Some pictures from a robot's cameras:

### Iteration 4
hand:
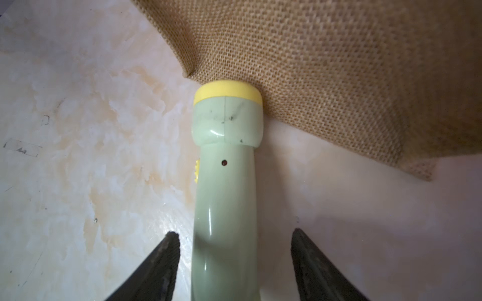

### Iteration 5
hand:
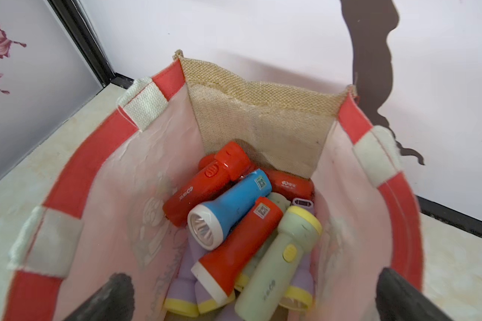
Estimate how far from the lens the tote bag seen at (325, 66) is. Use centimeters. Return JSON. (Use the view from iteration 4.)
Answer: {"answer_cm": 8}
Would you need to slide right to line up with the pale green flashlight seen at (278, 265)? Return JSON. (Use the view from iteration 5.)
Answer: {"answer": true}
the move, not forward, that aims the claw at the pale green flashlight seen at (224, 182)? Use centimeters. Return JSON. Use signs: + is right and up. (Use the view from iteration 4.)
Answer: {"right_cm": -1, "up_cm": 3}
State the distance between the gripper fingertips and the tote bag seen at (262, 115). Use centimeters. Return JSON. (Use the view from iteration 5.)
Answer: {"answer_cm": 19}
